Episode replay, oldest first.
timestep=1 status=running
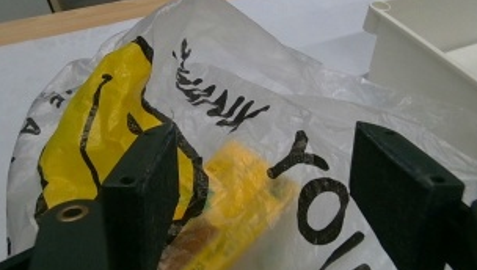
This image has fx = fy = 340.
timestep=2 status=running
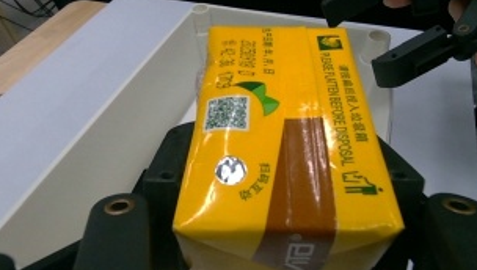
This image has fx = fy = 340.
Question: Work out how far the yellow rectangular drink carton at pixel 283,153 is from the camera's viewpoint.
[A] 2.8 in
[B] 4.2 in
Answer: A

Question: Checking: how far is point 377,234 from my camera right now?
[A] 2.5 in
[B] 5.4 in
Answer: A

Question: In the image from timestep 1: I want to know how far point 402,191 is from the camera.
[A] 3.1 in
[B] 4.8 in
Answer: A

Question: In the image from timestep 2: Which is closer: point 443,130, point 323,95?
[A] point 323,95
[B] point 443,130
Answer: A

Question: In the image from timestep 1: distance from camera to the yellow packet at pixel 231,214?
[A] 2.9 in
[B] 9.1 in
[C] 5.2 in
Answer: C

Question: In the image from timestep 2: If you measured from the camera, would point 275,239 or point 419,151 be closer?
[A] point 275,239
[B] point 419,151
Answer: A

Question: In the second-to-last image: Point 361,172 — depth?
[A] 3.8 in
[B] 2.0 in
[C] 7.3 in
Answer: A

